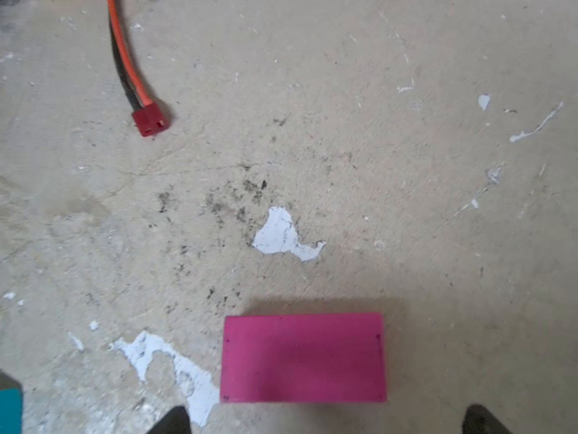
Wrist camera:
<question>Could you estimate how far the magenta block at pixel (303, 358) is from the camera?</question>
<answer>12.2 centimeters.</answer>
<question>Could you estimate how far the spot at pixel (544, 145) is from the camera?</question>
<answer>13.9 centimeters.</answer>
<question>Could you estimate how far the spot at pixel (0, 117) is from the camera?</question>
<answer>20.4 centimeters.</answer>
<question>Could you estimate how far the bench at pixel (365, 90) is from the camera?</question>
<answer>16.5 centimeters.</answer>
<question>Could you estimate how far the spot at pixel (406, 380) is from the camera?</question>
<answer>12.5 centimeters.</answer>
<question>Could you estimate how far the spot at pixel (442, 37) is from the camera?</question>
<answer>16.6 centimeters.</answer>
